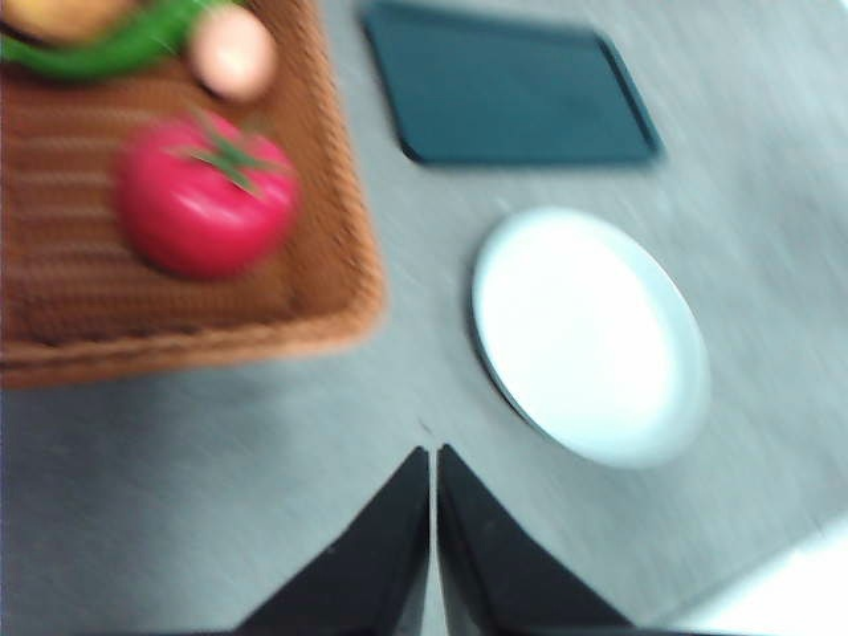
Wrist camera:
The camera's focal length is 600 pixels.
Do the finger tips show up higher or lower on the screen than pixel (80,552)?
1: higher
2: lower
1
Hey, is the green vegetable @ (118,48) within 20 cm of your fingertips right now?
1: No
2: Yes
1
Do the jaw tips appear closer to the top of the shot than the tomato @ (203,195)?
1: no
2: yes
1
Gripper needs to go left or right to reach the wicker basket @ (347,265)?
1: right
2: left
2
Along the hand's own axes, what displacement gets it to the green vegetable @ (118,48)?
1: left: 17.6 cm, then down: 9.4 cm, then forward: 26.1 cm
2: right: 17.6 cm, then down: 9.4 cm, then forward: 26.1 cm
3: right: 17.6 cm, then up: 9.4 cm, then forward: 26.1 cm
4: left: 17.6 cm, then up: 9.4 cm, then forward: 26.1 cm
4
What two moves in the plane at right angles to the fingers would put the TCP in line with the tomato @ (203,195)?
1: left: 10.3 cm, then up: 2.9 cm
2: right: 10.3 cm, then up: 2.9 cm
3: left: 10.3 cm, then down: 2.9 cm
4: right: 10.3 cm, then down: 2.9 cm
1
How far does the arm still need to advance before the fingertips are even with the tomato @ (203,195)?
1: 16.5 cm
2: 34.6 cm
1
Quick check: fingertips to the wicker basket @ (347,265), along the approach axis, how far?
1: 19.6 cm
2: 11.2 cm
1
